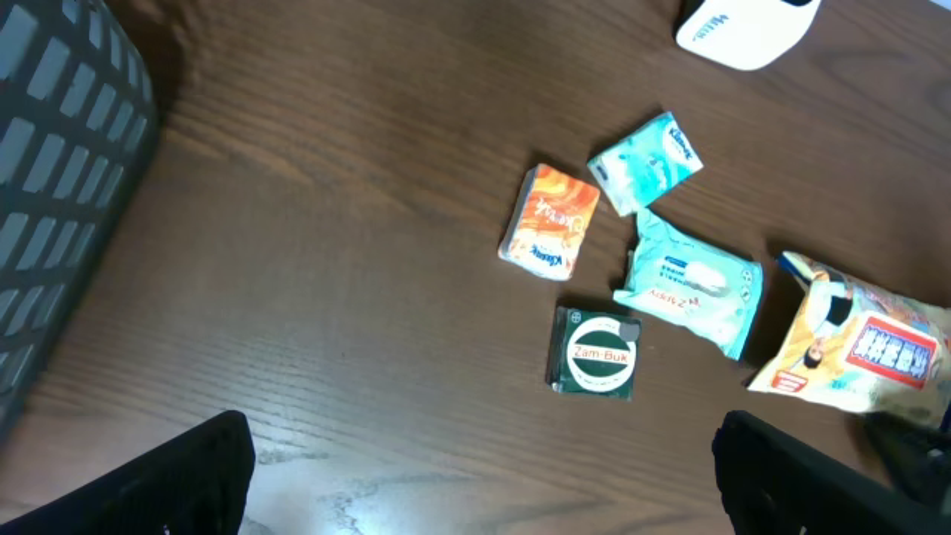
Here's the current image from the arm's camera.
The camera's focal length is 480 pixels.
<question>Was the camera aimed too far right to have the teal wipes pouch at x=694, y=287 centred?
A: no
B: yes</question>
<answer>A</answer>
<question>Measuring in pixels up from the bottom edge of the photo, is the orange packet at x=556, y=205 at a greater height than the teal wipes pouch?
A: yes
B: no</question>
<answer>A</answer>
<question>When a scanner sweeps this picture from top to bottom, does it reach the orange packet at x=556, y=205 later than the teal wipes pouch?
A: yes
B: no</question>
<answer>B</answer>
